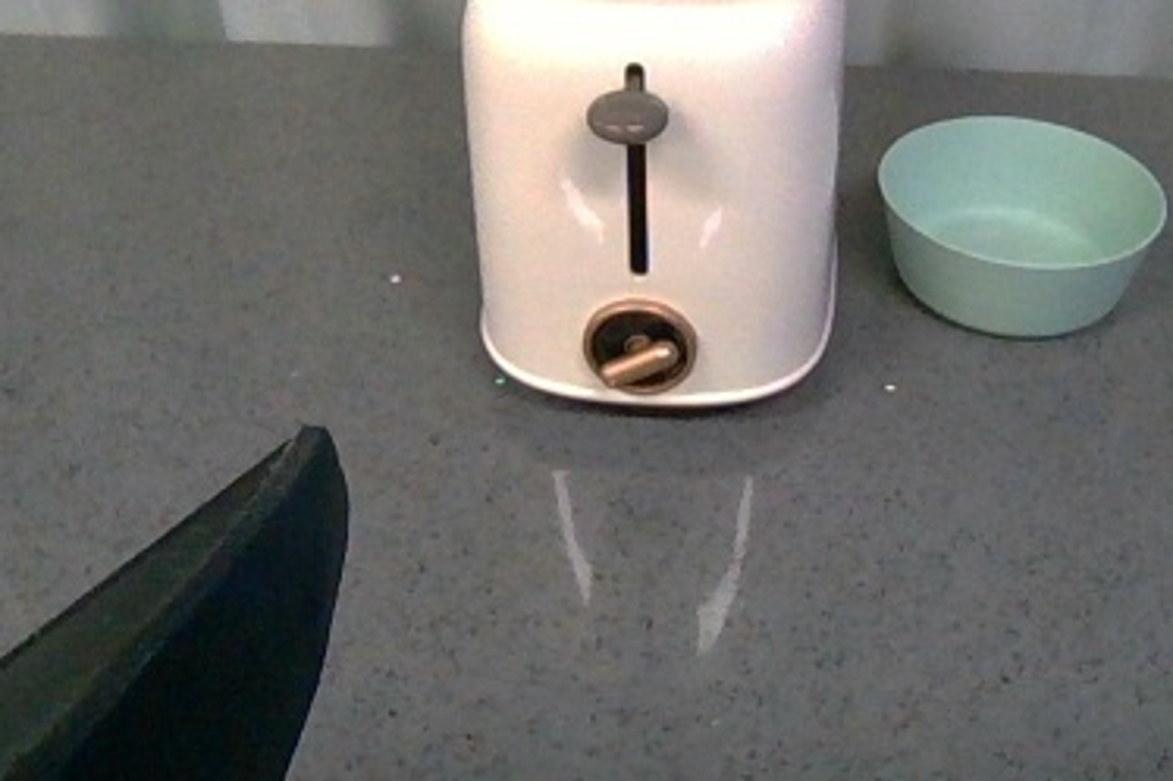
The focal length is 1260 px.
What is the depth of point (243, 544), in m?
0.083
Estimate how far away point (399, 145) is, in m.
0.649
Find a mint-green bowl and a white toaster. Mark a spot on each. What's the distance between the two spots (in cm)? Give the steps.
Mint-green bowl: at (1020, 224), depth: about 57.9 cm
White toaster: at (653, 155), depth: about 39.5 cm
Difference in the image plane: about 16.1 cm
Depth difference = 57.9 - 39.5 = 18.4 cm
Distance = sqrt(difference in the image plane^2 + depth difference^2) = sqrt(16.1^2 + 18.4^2) = 24.4 cm
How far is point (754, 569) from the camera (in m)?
0.408
